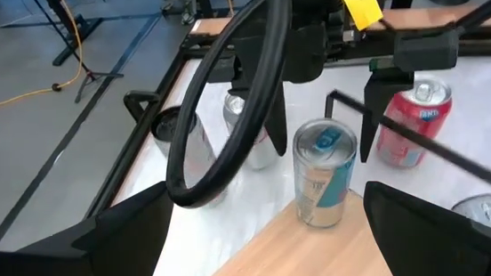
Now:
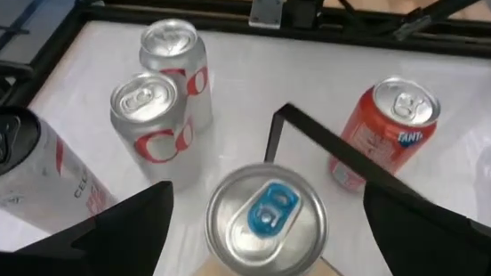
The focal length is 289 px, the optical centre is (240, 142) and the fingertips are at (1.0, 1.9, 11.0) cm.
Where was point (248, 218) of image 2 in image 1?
[315, 142]
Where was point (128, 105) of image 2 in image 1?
[235, 105]
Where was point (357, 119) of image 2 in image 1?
[390, 107]
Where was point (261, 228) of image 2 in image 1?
[322, 145]
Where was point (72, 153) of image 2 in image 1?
[206, 136]
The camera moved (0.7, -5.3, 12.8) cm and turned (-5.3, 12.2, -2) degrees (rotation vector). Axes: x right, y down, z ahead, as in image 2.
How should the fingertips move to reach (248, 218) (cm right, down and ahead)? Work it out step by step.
Match in image 1: (315, 142)
Lens distortion: small
Without the rotation = (315, 142) rotated by (5.3, -12.2, 2) degrees = (252, 117)
Disparity in y = 117 - 218 = -101 px
Pixels from centre = 117 - 142 = -25 px
Depth = (focal length * move down - pixels from centre * move ahead) / disparity = (289 * (-5.3) - (-25) * 12.8) / (-101) = (-1531.7 - (-320)) / (-101) = -1211.7 / (-101) = 12.0 cm
Right of the camera = (x - centre x) * depth / focal length = (248 - 240) * 12.0 / 289 = 0.3 cm
Down from the camera = (y - centre y) * depth / focal length = (218 - 142) * 12.0 / 289 = 3.2 cm
Offset = (right, down, depth) - fingertips = (0.3, 3.2, 12.0) - (1.0, 1.9, 11.0) = (-0.7, 1.3, 1.0) cm
Is that point where the fingertips would close? maybe
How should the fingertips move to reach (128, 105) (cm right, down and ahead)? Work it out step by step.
Match in image 1: (235, 105)
Lens distortion: small
Without the rotation = (235, 105) rotated by (5.3, -12.2, 2) degrees = (173, 75)
Disparity in x = 173 - 128 = 45 px
Pixels from centre = 173 - 240 = -67 px
Depth = (focal length * move right - pixels from centre * move ahead) / disparity = (289 * 0.7 - (-67) * 12.8) / 45 = (202.3 - (-857.6)) / 45 = 1059.9 / 45 = 23.6 cm
Right of the camera = (x - centre x) * depth / focal length = (128 - 240) * 23.6 / 289 = -9.1 cm
Down from the camera = (y - centre y) * depth / focal length = (105 - 142) * 23.6 / 289 = -3.0 cm
Offset = (right, down, depth) - fingertips = (-9.1, -3.0, 23.6) - (1.0, 1.9, 11.0) = (-10.1, -4.9, 12.6) cm
Is that point where the fingertips would close? no
